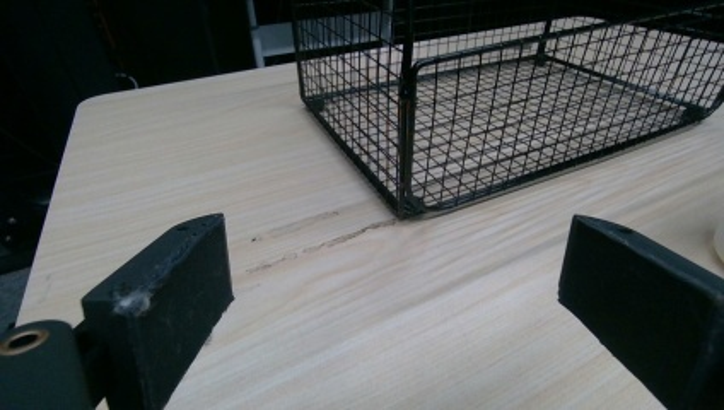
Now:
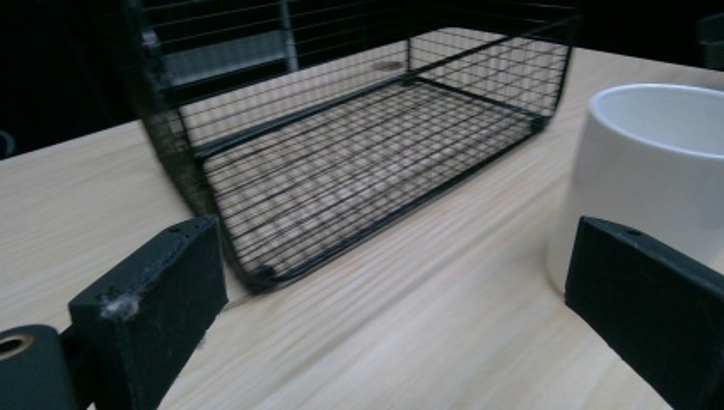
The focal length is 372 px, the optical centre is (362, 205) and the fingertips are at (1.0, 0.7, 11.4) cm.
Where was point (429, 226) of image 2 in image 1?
[573, 190]
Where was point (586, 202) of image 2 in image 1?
out of view
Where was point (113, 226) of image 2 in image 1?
[265, 146]
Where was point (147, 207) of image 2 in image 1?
[294, 135]
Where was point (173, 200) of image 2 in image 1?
[316, 132]
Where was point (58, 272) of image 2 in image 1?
[221, 174]
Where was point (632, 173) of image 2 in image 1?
out of view
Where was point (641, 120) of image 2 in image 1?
out of view
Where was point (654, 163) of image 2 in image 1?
out of view
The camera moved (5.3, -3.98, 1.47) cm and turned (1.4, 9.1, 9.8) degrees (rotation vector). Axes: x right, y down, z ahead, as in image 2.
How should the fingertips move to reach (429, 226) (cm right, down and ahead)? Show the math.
Same point in image 1: (573, 190)
Lens distortion: small
Without the rotation = (573, 190) rotated by (-1.4, -9.1, -9.8) degrees = (496, 172)
Disparity in x = 496 - 429 = 67 px
Pixels from centre = 496 - 362 = 134 px
Depth = (focal length × move right - pixels from centre × move ahead) / disparity = (372 × 5.3 - 134 × 1.47) / 67 = (1971.6 - 196.98) / 67 = 1774.62 / 67 = 26.5 cm
Right of the camera = (x - centre x) × depth / focal length = (429 - 362) × 26.5 / 372 = 4.8 cm
Down from the camera = (y - centre y) × depth / focal length = (226 - 205) × 26.5 / 372 = 1.5 cm
Offset = (right, down, depth) - fingertips = (4.8, 1.5, 26.5) - (1.0, 0.7, 11.4) = (3.8, 0.8, 15.1) cm
Between the fingers? no
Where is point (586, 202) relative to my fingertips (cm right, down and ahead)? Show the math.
Same point in image 1: out of view, so can't triangulate
Depth ≈ 16.8 cm
Right of the camera = (x - centre x) × depth / focal length = (586 - 362) × 16.8 / 372 = 10.1 cm
Down from the camera = (y - centre y) × depth / focal length = (202 - 205) × 16.8 / 372 = -0.1 cm
Offset = (right, down, depth) - fingertips = (10.1, -0.1, 16.8) - (1.0, 0.7, 11.4) = (9.1, -0.8, 5.4) cm
Between the fingers? no
